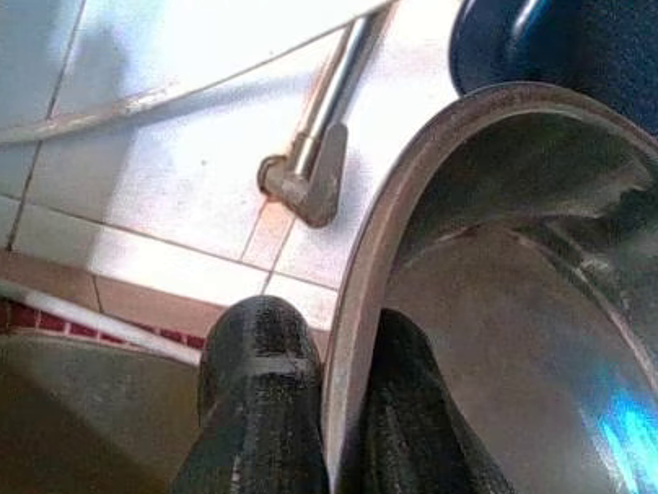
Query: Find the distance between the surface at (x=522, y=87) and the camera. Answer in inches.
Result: Roughly 5.3 inches.
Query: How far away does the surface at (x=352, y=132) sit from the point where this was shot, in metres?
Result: Roughly 0.492 metres.
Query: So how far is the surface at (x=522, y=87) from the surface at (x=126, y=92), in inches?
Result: Roughly 13.0 inches.
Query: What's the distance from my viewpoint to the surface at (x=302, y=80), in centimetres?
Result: Roughly 45.8 centimetres.
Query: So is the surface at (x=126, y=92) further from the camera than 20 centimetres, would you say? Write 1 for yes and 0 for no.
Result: 1
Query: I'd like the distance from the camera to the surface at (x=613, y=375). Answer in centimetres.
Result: Roughly 18.6 centimetres.
